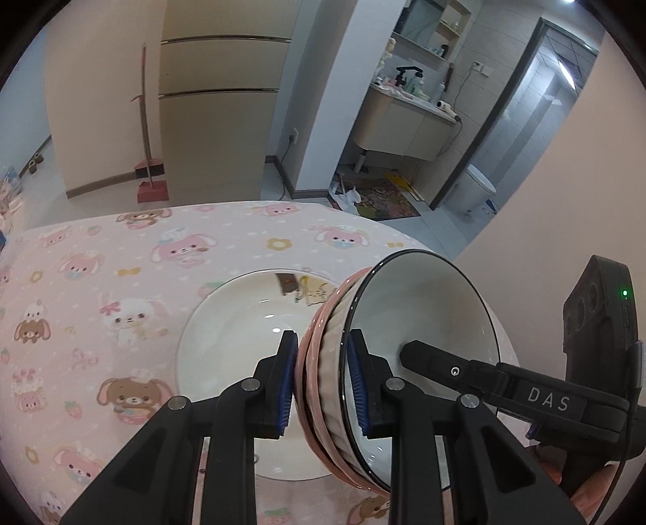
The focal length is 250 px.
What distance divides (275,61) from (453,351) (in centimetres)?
111.9

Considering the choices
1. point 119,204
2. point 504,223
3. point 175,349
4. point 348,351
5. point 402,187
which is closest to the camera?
point 348,351

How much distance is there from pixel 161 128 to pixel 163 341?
101.3 centimetres

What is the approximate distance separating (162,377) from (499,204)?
3691 millimetres

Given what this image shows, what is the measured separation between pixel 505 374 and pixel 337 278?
270 mm

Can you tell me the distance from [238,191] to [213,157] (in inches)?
10.61

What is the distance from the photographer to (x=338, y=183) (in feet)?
5.875

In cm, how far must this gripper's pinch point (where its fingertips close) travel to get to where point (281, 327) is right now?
14.5

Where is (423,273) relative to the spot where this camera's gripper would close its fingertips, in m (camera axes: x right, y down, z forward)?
(0.058, -0.034, 0.004)

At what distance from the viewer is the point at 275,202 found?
0.399 metres

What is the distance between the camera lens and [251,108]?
34.34 inches

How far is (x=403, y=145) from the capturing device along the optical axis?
146.9cm

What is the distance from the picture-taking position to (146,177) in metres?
1.128

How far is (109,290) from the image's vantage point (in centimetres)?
22.7

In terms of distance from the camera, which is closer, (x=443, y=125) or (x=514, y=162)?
(x=443, y=125)

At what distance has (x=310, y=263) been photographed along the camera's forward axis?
34.2 cm

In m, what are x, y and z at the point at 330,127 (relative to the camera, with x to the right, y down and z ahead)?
(0.042, -0.794, 1.188)

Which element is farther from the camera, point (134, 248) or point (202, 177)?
point (202, 177)

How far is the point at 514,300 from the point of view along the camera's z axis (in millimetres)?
457

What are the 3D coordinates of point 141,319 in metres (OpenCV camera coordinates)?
(-0.208, 0.054, 0.225)

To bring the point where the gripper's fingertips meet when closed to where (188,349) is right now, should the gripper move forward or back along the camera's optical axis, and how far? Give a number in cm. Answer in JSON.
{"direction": "forward", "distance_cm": 6.4}

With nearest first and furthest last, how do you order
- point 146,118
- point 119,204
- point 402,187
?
point 146,118 < point 119,204 < point 402,187

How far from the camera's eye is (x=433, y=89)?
1.463m

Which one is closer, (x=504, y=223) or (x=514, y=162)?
(x=504, y=223)

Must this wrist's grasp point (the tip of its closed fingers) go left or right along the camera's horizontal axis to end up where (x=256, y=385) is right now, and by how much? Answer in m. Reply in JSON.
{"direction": "left", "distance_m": 0.022}

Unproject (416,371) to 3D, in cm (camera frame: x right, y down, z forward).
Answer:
(5.6, 5.9, 13.3)

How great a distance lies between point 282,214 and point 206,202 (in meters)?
1.047
